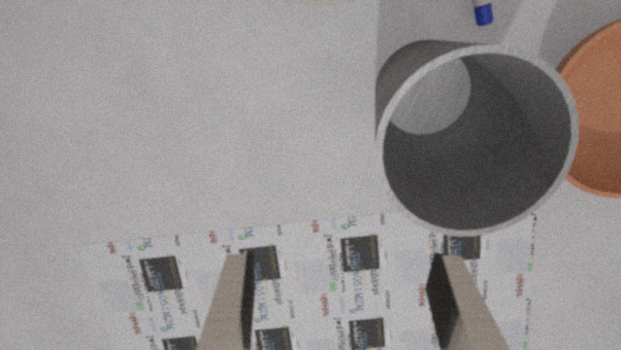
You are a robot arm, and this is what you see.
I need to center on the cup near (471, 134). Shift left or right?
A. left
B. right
B.
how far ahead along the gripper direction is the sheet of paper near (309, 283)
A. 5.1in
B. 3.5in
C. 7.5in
A.
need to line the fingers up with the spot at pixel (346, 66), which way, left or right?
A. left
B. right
B.
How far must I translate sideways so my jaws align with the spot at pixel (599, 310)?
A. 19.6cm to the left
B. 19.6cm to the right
B.
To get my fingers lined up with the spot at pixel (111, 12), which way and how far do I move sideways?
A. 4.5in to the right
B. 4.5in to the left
B.
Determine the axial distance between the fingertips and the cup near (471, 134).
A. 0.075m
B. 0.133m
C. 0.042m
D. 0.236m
B.
